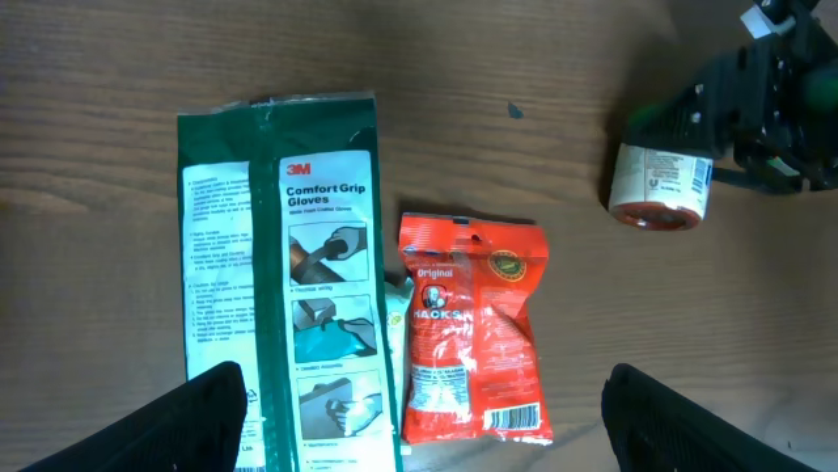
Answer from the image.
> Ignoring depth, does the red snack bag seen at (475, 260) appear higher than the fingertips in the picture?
Yes.
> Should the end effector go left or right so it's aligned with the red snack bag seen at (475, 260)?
Right, that's it.
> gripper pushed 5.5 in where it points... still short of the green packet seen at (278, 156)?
Yes
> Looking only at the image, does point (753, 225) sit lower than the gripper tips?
No.
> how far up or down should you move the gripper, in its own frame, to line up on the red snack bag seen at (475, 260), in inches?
Shift 3.0 in down.
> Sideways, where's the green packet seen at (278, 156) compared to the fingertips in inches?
Roughly 3.8 in to the left.
